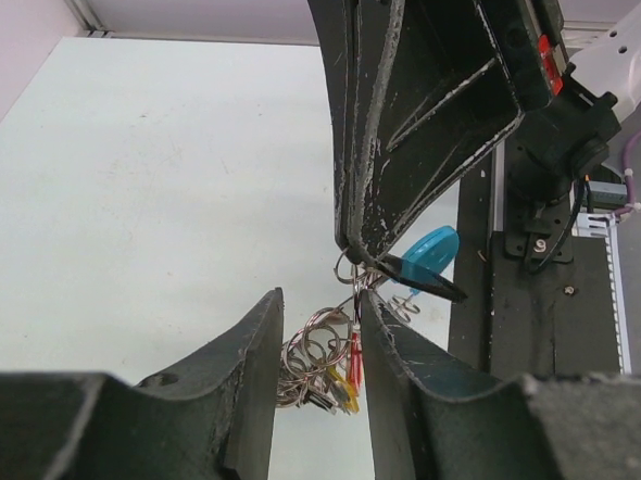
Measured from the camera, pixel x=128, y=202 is 56.5 cm away.
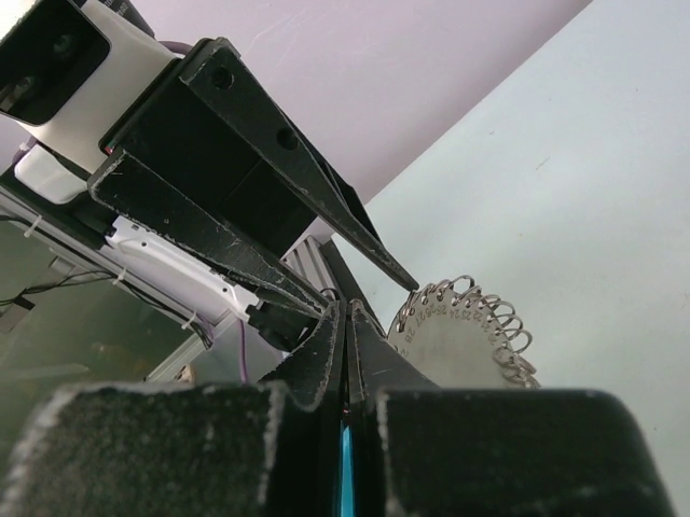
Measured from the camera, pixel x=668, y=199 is 42.6 cm away.
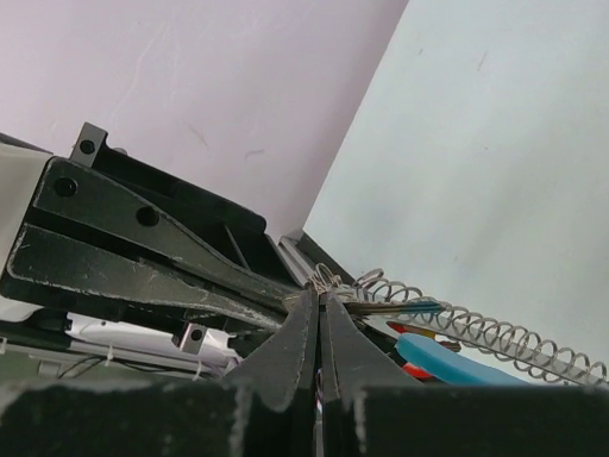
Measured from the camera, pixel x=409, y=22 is 71.7 cm away.
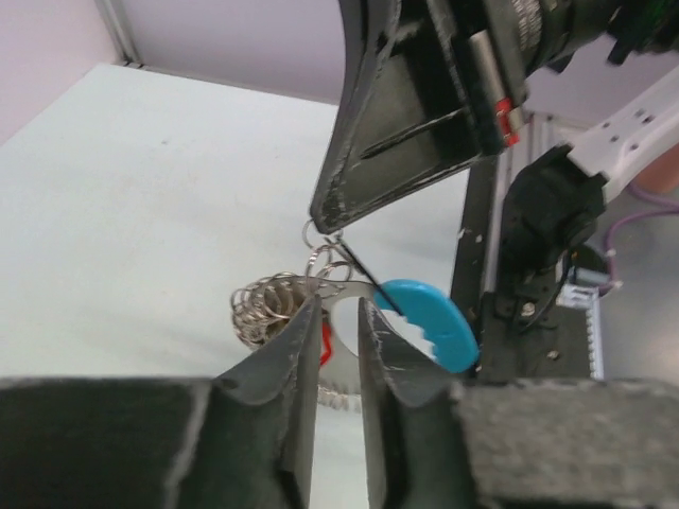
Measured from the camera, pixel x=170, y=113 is 69.1 cm away.
